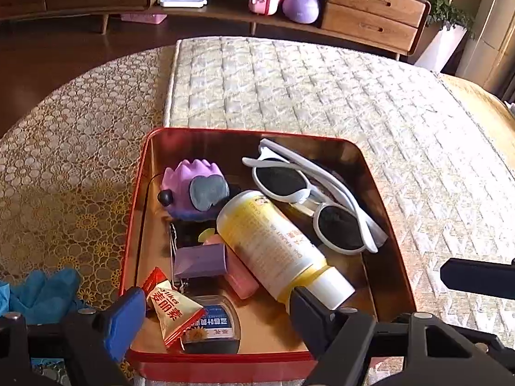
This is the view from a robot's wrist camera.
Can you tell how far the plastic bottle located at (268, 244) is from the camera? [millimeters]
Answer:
Roughly 226 mm from the viewpoint.
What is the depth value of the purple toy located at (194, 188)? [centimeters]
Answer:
It's roughly 24.3 cm from the lens.
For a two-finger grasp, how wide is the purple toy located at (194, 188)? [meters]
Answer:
Around 0.051 m across.
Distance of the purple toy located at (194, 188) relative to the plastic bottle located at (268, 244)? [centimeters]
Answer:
~6.5 cm
